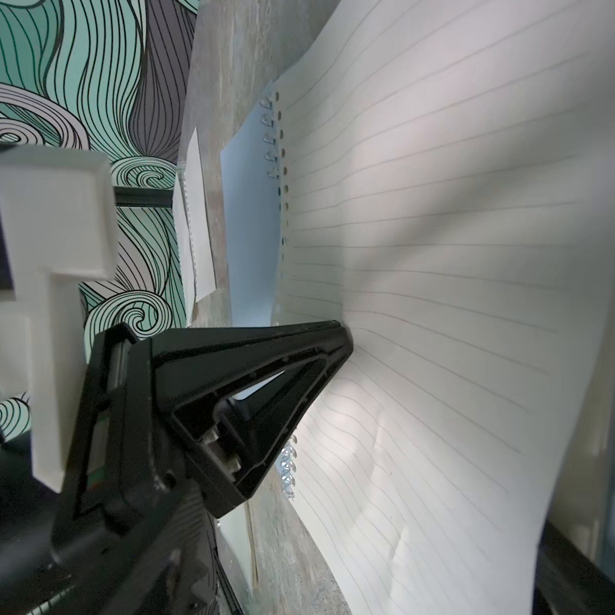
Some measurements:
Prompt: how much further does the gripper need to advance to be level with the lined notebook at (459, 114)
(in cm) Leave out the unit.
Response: 4.8

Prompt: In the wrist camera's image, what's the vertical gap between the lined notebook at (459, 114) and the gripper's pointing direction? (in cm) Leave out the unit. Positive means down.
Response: -8.9

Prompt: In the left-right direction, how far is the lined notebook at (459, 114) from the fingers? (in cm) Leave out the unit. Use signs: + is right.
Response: 3.5

